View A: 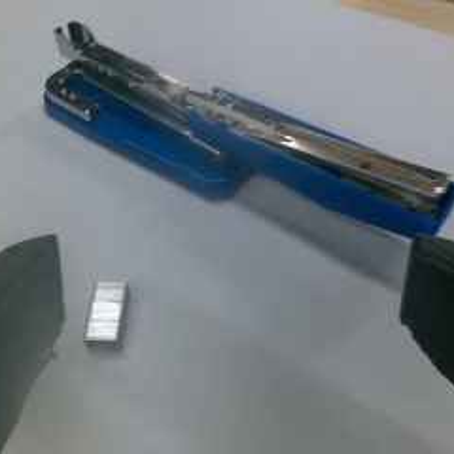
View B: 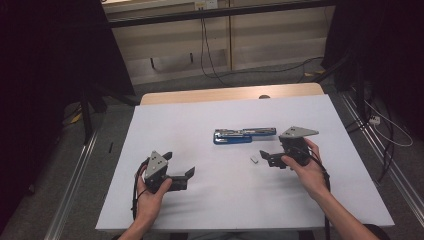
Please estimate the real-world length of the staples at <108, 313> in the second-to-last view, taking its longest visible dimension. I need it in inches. 1.0
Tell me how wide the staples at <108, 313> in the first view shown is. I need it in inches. 0.6
